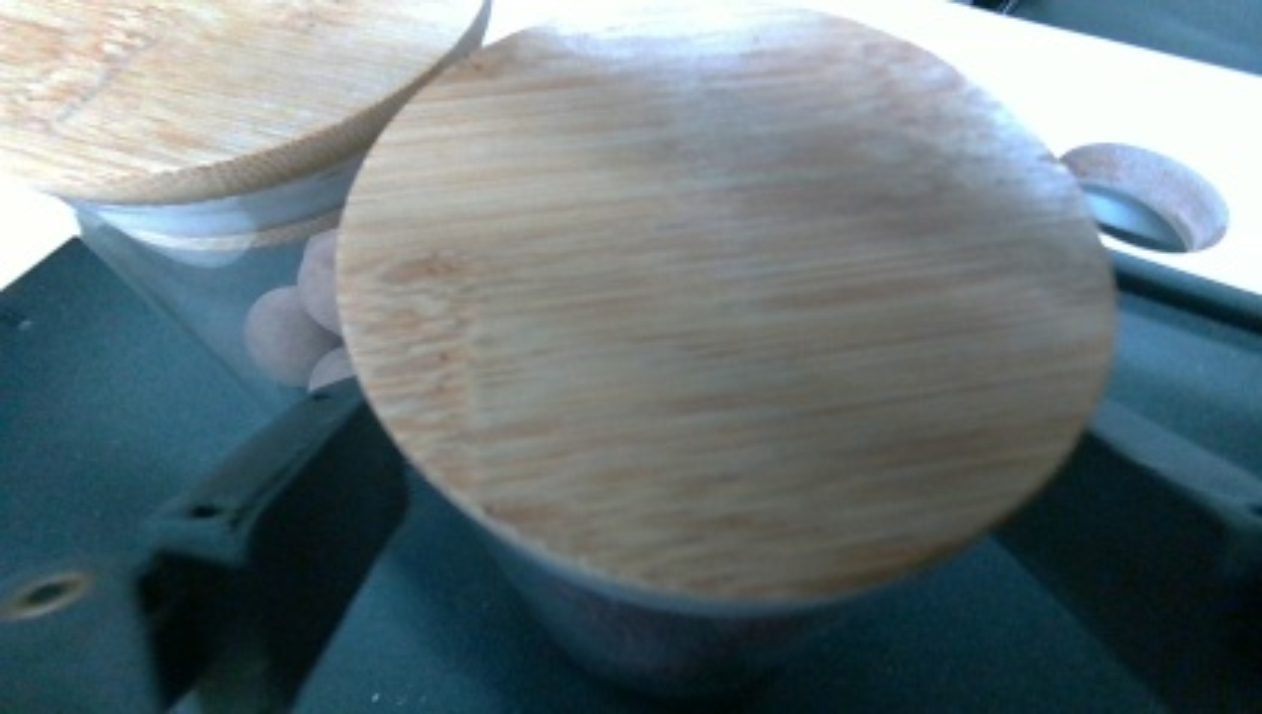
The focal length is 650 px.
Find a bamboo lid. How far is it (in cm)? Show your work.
Pixel: (715, 298)
Edge pixels: (340, 303), (1111, 303)
Size in the image = 1111 − 340 = 771 px
Real size ≈ 5.8 cm
Distance = focal length × real size / size in the image = 650 × 5.8 / 771 = 4.9 cm
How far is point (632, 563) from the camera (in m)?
0.04
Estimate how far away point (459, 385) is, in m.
0.04
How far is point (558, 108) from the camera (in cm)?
5.8
